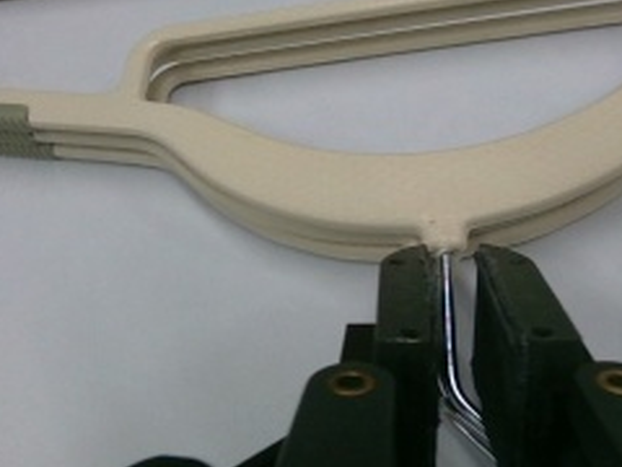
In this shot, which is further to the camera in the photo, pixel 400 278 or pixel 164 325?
pixel 164 325

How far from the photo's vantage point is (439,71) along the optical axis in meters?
0.15

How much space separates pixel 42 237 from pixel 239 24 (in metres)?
0.07

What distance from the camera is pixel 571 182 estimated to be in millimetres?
108

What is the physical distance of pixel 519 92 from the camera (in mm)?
136

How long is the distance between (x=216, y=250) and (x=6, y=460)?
0.06 meters

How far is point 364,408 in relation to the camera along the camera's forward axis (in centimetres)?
6.1

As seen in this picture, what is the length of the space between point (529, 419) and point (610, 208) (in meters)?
0.07

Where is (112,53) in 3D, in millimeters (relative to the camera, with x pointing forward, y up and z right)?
(186, 55, -59)

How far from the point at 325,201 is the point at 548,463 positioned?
0.227 feet

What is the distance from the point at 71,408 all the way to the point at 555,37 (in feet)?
0.48

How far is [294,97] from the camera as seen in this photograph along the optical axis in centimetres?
15.6

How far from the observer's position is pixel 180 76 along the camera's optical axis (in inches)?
6.61

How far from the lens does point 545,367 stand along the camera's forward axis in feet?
0.21

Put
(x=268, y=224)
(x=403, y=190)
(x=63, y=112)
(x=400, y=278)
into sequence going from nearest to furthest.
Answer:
(x=400, y=278) → (x=403, y=190) → (x=268, y=224) → (x=63, y=112)

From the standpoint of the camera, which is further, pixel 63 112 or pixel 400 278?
pixel 63 112

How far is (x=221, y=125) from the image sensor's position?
0.451 feet

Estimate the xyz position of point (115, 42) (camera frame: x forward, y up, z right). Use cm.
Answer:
(18.9, 5.9, -5.9)

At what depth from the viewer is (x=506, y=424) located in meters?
0.07

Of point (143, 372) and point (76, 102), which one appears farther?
point (76, 102)

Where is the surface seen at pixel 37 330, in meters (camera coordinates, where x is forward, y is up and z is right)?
(0.139, -0.023, -0.061)

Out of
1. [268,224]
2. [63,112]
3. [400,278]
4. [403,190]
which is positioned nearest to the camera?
[400,278]

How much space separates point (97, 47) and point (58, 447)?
12.2 cm
